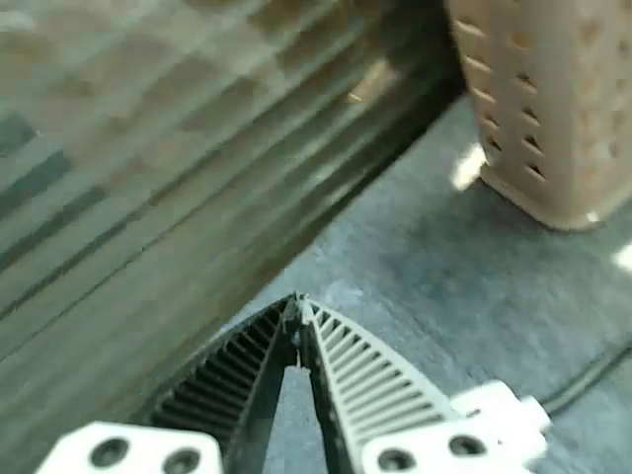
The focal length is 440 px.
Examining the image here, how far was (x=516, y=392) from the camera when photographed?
179 mm

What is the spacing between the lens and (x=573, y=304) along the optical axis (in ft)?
0.62

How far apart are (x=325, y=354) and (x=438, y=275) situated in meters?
0.13

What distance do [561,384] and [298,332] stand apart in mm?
116

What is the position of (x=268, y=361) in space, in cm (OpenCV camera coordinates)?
(-1.2, 3.0, 10.6)

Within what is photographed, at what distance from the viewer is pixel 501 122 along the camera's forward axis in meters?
0.19

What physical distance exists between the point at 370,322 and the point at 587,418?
0.308 feet

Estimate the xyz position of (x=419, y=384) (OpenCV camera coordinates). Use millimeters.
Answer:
(21, 31, 92)

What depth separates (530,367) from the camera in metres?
0.18

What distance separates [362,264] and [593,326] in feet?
0.35

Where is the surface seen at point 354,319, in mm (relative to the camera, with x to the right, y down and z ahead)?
(18, 41, 222)

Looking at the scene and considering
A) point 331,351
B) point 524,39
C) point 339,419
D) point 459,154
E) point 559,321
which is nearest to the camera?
point 339,419

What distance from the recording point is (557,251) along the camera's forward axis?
203 mm

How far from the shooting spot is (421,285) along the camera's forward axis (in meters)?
0.22

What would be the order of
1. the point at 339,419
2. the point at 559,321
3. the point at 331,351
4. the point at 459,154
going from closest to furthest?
1. the point at 339,419
2. the point at 331,351
3. the point at 559,321
4. the point at 459,154

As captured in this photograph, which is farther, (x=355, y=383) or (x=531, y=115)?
(x=531, y=115)

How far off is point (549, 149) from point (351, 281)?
0.11 m

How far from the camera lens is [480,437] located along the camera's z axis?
7.3 cm

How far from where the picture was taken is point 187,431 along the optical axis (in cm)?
8.2

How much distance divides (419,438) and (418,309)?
14.3 centimetres

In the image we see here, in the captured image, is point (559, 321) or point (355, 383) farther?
point (559, 321)

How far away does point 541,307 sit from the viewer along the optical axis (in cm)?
19.2

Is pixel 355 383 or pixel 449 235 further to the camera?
pixel 449 235
